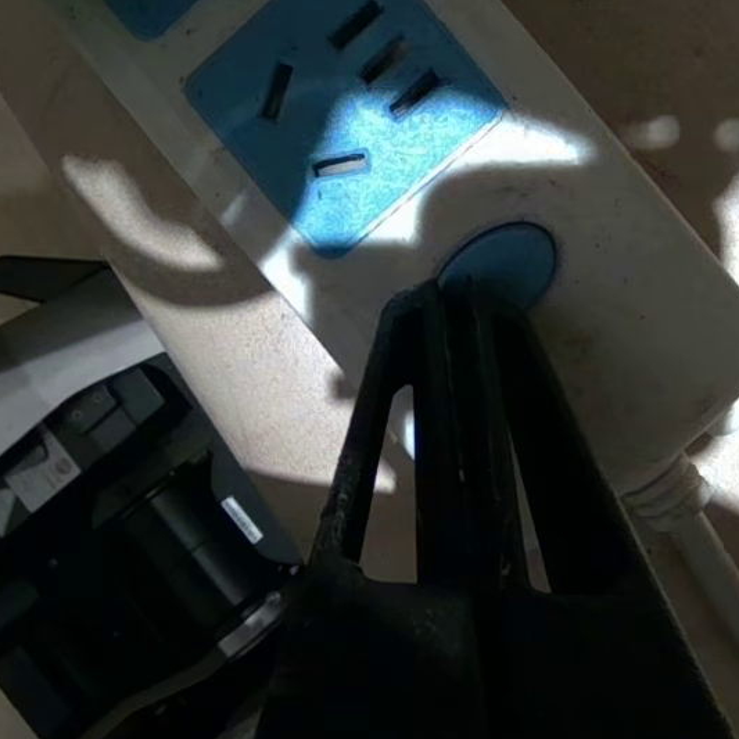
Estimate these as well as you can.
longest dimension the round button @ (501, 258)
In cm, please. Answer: Roughly 1.4 cm
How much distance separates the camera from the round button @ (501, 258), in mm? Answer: Roughly 132 mm
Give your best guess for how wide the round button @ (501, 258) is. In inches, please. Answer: Roughly 0.4 in
